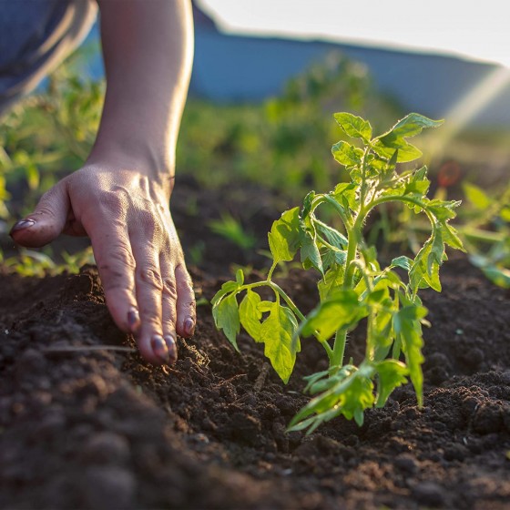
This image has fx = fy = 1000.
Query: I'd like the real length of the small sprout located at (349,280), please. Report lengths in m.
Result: approximately 0.249 m
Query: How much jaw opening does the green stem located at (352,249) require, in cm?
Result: approximately 0.8 cm
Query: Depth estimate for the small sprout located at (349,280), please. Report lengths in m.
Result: approximately 0.748 m
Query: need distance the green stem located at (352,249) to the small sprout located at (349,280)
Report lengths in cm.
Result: approximately 2.6 cm
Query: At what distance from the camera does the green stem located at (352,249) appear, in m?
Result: approximately 0.736 m
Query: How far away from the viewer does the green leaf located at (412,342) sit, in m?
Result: approximately 0.657 m
